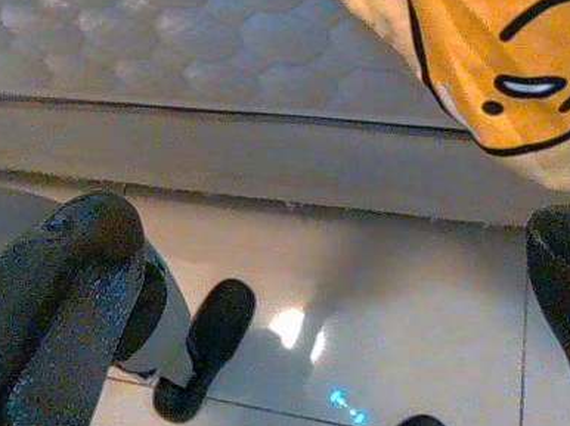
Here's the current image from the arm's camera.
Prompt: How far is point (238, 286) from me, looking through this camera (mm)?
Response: 754 millimeters

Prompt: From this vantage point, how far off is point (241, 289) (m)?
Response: 0.751 meters

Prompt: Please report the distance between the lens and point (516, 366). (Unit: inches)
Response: 26.4 inches

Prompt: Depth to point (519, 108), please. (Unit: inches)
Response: 11.4 inches

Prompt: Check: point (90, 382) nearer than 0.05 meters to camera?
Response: no

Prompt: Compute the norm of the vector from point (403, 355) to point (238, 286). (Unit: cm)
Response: 21.3 centimeters

